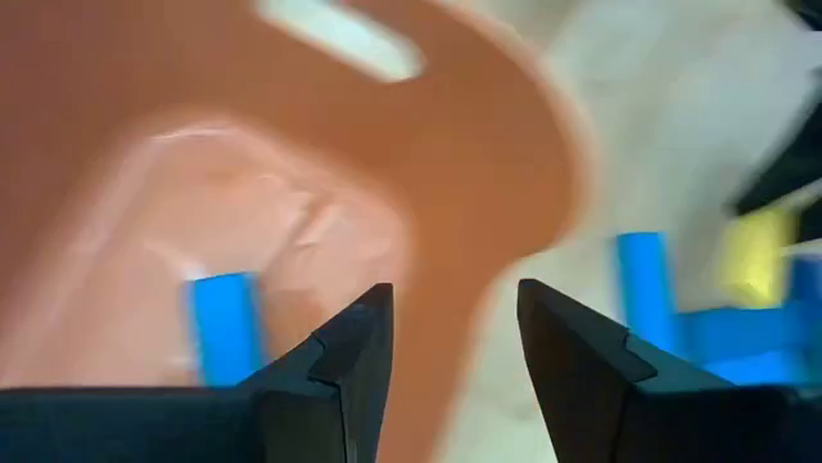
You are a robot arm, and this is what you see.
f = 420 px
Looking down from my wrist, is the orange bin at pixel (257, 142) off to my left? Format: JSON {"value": true}
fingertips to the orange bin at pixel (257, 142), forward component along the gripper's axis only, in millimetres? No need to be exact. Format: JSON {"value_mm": 114}
